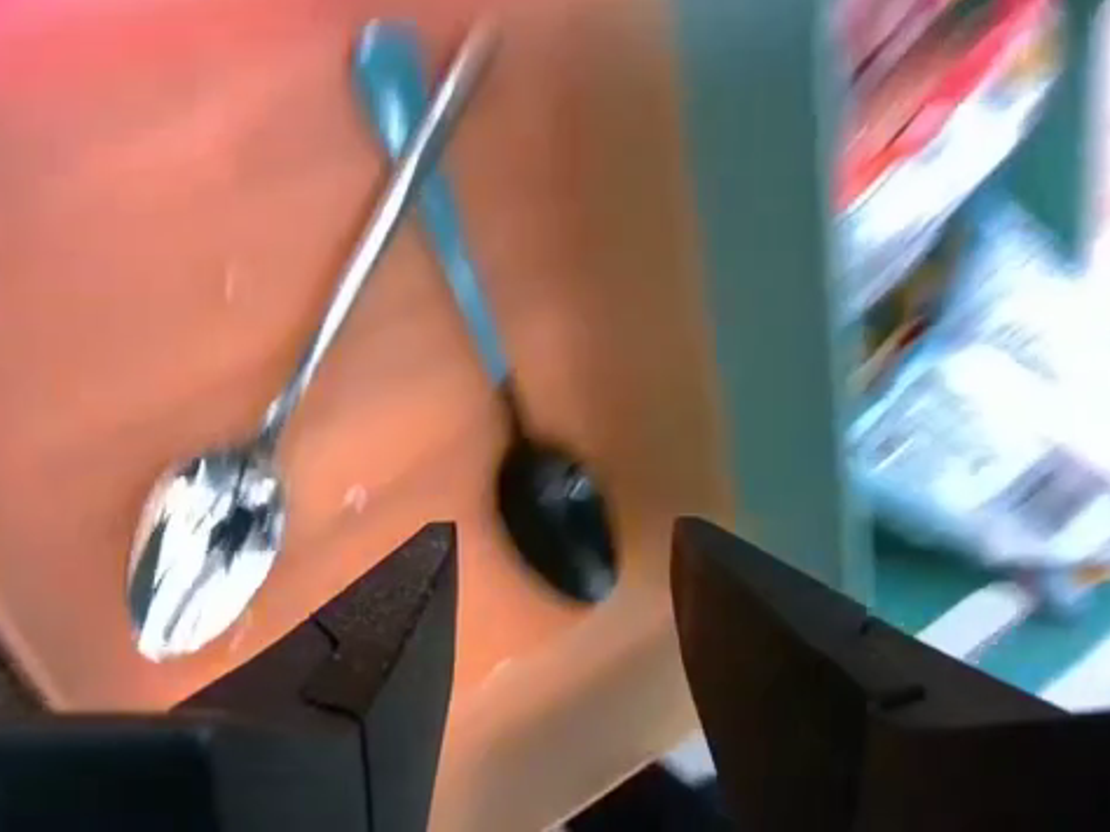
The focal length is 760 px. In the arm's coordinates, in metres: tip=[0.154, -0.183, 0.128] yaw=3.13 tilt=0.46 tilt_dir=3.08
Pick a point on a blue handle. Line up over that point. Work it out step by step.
Blue handle: at (389, 59)
Going straight down, the gripper lands at: (317, 324)
Offset right in the image ≈ 0.028 m
Offset up in the image ≈ 0.075 m
Image right, in the arm's axes = (cos(yaw), sin(yaw)) = (cos(3.13), sin(3.13)) = (-1.000, 0.012)
Image up, in the arm's axes = (-sin(yaw), cos(yaw)) = (-0.012, -1.000)
Move = offset right · image right + offset up · image up = 0.028 · (-1.000, 0.012) + 0.075 · (-0.012, -1.000) = (-0.029, -0.075) m
Target = tip + move = (0.154, -0.183) + (-0.029, -0.075) = (0.125, -0.258) m
Length of the move = √((-0.029)² + (-0.075)²) = 0.080 m
Lined up before the move (within 0.02 m)? 0.080 ≥ 0.02, so no
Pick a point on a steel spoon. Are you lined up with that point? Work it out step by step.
Steel spoon: at (207, 537)
Going straight down, the gripper lands at: (317, 324)
Offset right in the image ≈ -0.042 m
Offset up in the image ≈ -0.054 m
Image right, in the arm's axes = (cos(yaw), sin(yaw)) = (cos(3.13), sin(3.13)) = (-1.000, 0.012)
Image up, in the arm's axes = (-sin(yaw), cos(yaw)) = (-0.012, -1.000)
Move = offset right · image right + offset up · image up = -0.042 · (-1.000, 0.012) + (-0.054) · (-0.012, -1.000) = (0.043, 0.053) m
Target = tip + move = (0.154, -0.183) + (0.043, 0.053) = (0.197, -0.130) m
Length of the move = √(0.043² + 0.053²) = 0.068 m
Lined up (within 0.02 m)? 0.068 ≥ 0.02, so no
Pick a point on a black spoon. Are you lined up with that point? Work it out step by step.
Black spoon: at (551, 505)
Going straight down, the gripper lands at: (317, 324)
Offset right in the image ≈ 0.075 m
Offset up in the image ≈ -0.073 m
Image right, in the arm's axes = (cos(yaw), sin(yaw)) = (cos(3.13), sin(3.13)) = (-1.000, 0.012)
Image up, in the arm's axes = (-sin(yaw), cos(yaw)) = (-0.012, -1.000)
Move = offset right · image right + offset up · image up = 0.075 · (-1.000, 0.012) + (-0.073) · (-0.012, -1.000) = (-0.074, 0.074) m
Target = tip + move = (0.154, -0.183) + (-0.074, 0.074) = (0.080, -0.109) m
Length of the move = √((-0.074)² + 0.074²) = 0.105 m
Lined up (within 0.02 m)? 0.105 ≥ 0.02, so no
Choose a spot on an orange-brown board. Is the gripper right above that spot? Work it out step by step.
Orange-brown board: at (62, 172)
Going straight down, the gripper lands at: (317, 324)
Offset right in the image ≈ -0.062 m
Offset up in the image ≈ 0.047 m
Image right, in the arm's axes = (cos(yaw), sin(yaw)) = (cos(3.13), sin(3.13)) = (-1.000, 0.012)
Image up, in the arm's axes = (-sin(yaw), cos(yaw)) = (-0.012, -1.000)
Move = offset right · image right + offset up · image up = -0.062 · (-1.000, 0.012) + 0.047 · (-0.012, -1.000) = (0.061, -0.048) m
Target = tip + move = (0.154, -0.183) + (0.061, -0.048) = (0.215, -0.231) m
Length of the move = √(0.061² + (-0.048)²) = 0.078 m
Lined up (within 0.02 m)? 0.078 ≥ 0.02, so no
